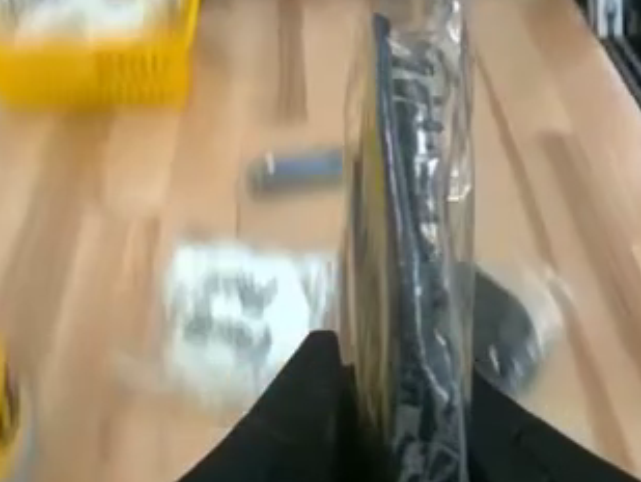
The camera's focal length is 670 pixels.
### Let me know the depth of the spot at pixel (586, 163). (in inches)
~16.8 in

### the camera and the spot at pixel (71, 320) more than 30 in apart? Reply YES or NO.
NO

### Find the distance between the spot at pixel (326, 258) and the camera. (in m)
~0.348 m

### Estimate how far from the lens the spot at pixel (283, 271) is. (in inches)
~12.9 in

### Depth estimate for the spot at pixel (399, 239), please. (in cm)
~6.9 cm

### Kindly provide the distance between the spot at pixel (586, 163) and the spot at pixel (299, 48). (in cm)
~22.7 cm

